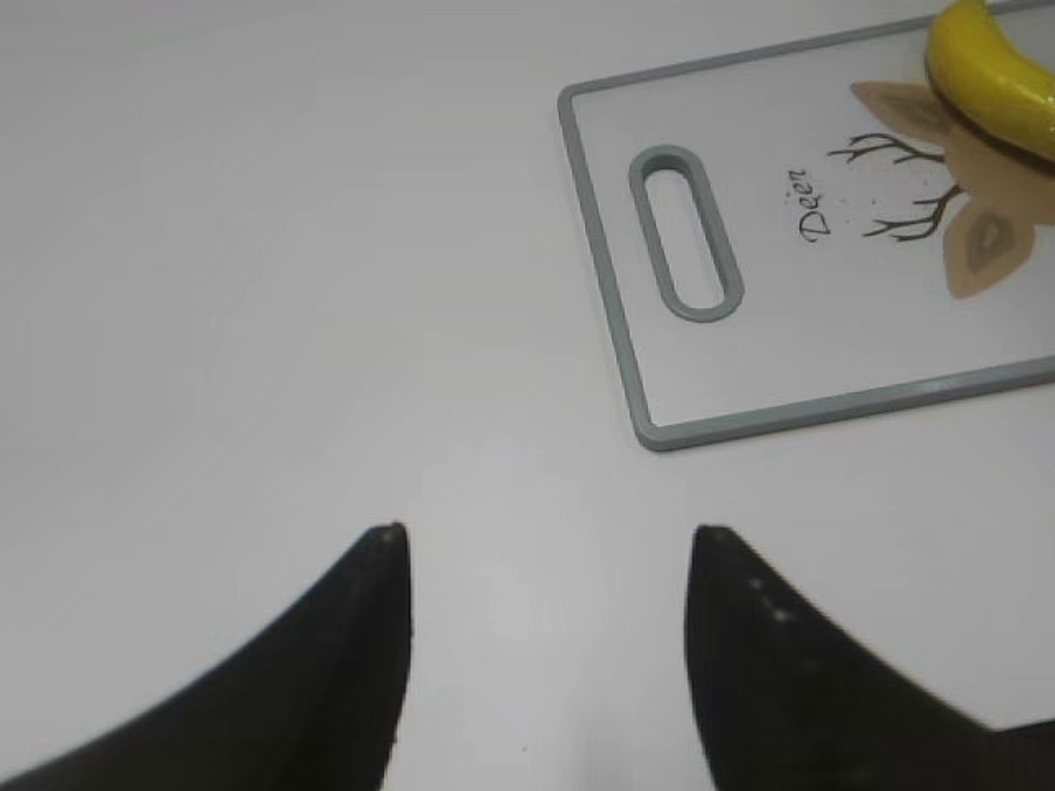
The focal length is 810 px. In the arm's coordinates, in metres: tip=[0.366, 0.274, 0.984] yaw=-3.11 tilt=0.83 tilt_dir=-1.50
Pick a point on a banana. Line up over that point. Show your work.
Banana: at (1006, 91)
Going straight down, the gripper lands at: (563, 714)
Gap right in the image ≈ 0.219 m
Gap up in the image ≈ 0.278 m
Image right, in the arm's axes = (cos(yaw), sin(yaw)) = (cos(-3.11), sin(-3.11)) = (-1.000, -0.032)
Image up, in the arm's axes = (-sin(yaw), cos(yaw)) = (0.032, -1.000)
Move = gap right × image right + gap up × image up = 0.219 × (-1.000, -0.032) + 0.278 × (0.032, -1.000) = (-0.210, -0.285) m
Target = tip + move = (0.366, 0.274) + (-0.210, -0.285) = (0.156, -0.011) m
Length of the move = √((-0.210)² + (-0.285)²) = 0.354 m
Lined up to begin with (within 0.02 m)? 0.354 ≥ 0.02, so no
